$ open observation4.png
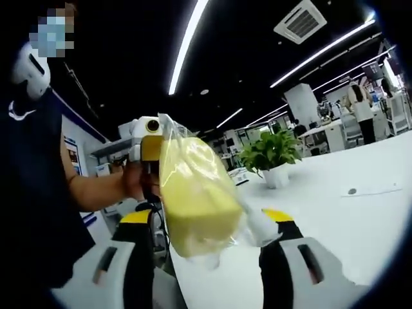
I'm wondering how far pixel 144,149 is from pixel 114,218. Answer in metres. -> about 2.94 m
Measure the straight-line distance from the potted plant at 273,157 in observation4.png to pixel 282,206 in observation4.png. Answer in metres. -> about 0.26 m
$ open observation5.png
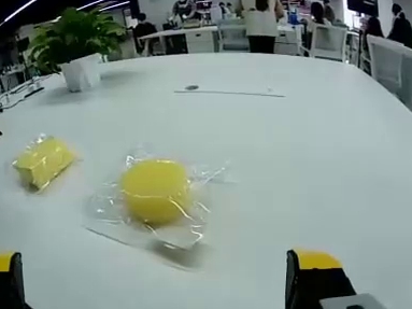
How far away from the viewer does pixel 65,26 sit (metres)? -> about 0.57 m
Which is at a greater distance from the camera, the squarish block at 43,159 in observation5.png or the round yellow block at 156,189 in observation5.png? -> the squarish block
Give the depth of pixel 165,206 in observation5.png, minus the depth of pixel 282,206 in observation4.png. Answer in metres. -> -0.25 m
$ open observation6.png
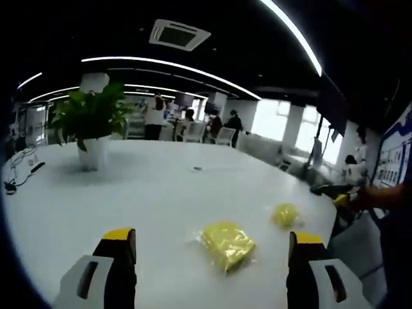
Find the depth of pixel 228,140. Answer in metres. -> about 3.31 m
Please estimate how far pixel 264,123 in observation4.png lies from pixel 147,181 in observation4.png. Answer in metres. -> about 5.81 m
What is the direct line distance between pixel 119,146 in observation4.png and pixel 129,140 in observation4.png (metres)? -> about 0.30 m
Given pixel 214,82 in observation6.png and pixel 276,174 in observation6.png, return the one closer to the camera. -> pixel 276,174 in observation6.png
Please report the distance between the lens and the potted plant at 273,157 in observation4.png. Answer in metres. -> about 0.64 m
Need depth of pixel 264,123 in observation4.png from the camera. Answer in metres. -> about 5.29 m
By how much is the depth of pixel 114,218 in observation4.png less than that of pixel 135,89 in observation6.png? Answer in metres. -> 2.92 m
